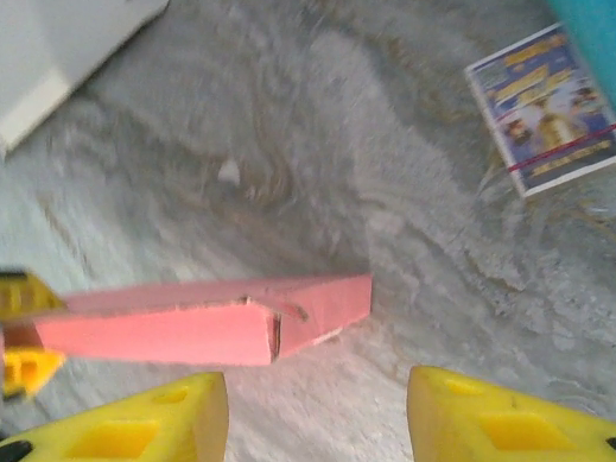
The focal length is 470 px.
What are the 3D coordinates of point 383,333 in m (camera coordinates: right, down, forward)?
(0.050, 0.068, 0.309)

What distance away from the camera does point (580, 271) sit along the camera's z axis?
0.264 m

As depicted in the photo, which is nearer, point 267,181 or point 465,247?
point 465,247

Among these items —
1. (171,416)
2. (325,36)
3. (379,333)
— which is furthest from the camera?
(325,36)

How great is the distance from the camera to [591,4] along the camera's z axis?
0.232 meters

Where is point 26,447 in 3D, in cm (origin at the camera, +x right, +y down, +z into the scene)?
(-3.9, 3.0, 6.5)

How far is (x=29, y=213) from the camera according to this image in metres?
0.466

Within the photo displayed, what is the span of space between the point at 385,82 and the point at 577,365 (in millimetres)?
213

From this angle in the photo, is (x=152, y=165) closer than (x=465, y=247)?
No

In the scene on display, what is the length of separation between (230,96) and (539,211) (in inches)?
9.63

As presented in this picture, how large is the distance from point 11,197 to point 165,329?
36.9 centimetres

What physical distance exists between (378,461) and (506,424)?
26.2cm

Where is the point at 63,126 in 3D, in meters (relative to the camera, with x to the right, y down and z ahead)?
(-0.242, -0.103, 0.455)

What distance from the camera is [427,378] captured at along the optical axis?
84mm

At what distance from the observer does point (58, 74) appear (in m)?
0.431

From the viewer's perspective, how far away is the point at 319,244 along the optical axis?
33.2 cm

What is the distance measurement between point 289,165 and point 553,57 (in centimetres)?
18.5

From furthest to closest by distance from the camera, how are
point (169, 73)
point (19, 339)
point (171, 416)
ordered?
point (169, 73), point (19, 339), point (171, 416)

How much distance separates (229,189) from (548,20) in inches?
9.80

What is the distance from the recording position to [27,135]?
1.561 feet

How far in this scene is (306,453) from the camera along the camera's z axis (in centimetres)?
32.6

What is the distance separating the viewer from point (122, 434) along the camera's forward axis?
7.4 centimetres

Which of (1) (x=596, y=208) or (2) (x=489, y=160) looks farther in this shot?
(2) (x=489, y=160)
